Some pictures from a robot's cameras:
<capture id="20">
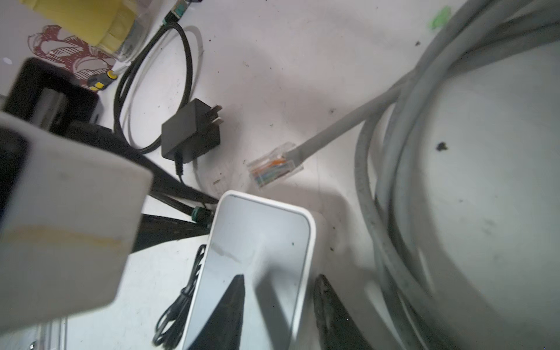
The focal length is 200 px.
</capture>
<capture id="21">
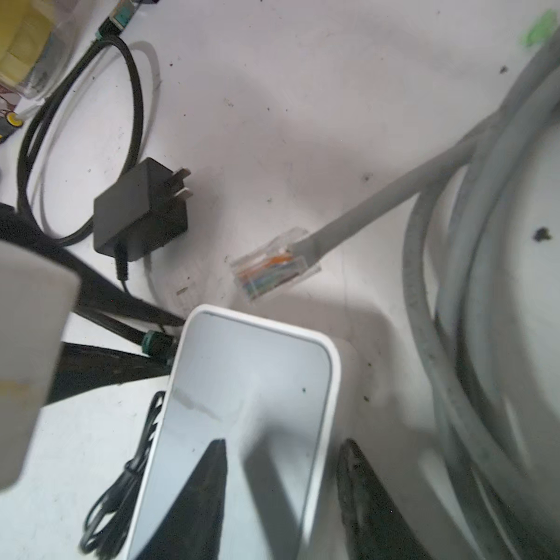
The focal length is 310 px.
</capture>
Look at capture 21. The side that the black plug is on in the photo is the left.
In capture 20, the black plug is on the left.
